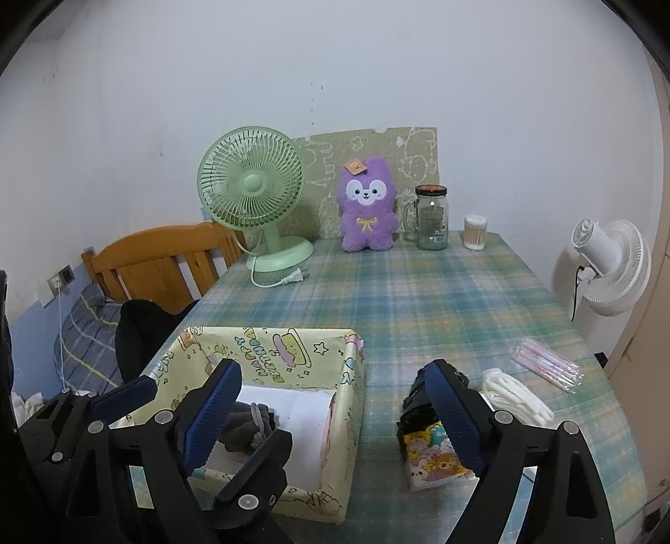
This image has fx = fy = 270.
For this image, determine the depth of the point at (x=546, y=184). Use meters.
approximately 0.539 m
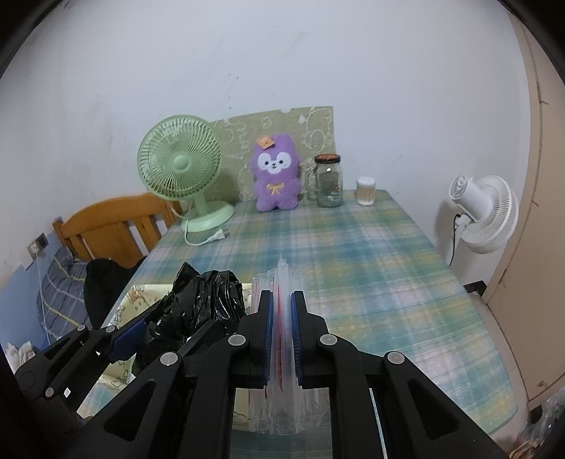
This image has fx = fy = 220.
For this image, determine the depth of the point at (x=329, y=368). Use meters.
approximately 0.067 m
